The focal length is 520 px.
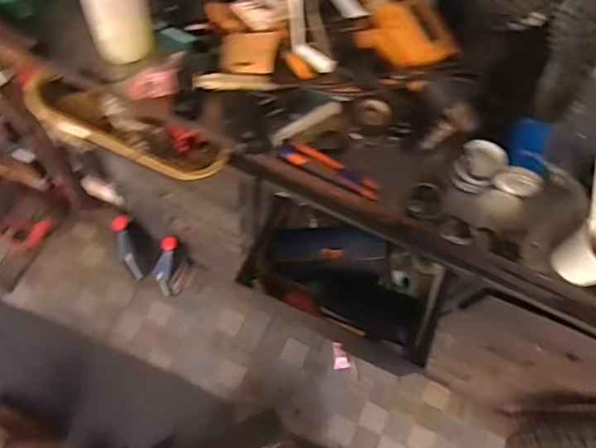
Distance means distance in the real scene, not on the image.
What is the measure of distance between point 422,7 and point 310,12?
0.150 metres

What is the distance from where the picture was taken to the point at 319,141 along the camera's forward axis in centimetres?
74.9

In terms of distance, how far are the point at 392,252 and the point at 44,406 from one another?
1088mm

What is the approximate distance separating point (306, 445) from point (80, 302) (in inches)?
30.70

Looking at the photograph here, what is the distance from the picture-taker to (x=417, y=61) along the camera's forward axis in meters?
0.711

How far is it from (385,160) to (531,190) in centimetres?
19.2

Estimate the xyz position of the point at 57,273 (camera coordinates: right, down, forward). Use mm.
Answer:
(-734, 149, 1534)

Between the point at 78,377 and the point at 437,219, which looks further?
the point at 78,377

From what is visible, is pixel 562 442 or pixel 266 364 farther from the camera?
pixel 266 364

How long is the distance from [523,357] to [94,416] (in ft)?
3.507

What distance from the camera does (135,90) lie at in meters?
0.725

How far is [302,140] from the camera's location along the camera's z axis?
2.400 feet

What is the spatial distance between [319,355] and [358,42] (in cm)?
101.1

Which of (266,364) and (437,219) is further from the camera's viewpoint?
(266,364)

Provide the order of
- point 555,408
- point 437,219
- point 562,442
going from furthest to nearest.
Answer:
point 555,408 > point 562,442 > point 437,219

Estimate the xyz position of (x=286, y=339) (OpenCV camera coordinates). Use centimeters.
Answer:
(-3.7, 33.8, 152.8)

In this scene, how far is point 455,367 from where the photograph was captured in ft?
4.395

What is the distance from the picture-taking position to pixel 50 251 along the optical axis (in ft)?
5.040

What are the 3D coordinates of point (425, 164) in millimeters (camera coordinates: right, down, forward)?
(178, -85, 755)

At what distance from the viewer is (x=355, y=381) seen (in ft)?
4.914

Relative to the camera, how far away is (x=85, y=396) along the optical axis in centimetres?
141.2

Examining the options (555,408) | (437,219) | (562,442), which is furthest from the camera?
(555,408)

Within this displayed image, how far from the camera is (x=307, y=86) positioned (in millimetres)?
723
